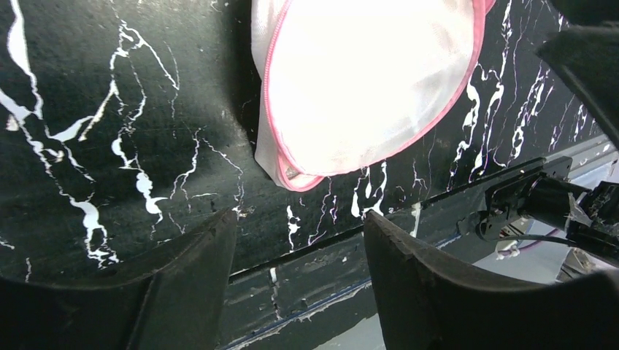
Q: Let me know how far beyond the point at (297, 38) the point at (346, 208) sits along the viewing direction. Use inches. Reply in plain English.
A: The difference in camera distance, the point at (346, 208) minus the point at (297, 38), is 4.8 inches.
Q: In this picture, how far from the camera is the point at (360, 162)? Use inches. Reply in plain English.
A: In this image, the depth of the point at (360, 162) is roughly 8.9 inches.
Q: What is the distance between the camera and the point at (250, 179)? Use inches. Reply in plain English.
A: Relative to the camera, the point at (250, 179) sits at a depth of 8.9 inches.
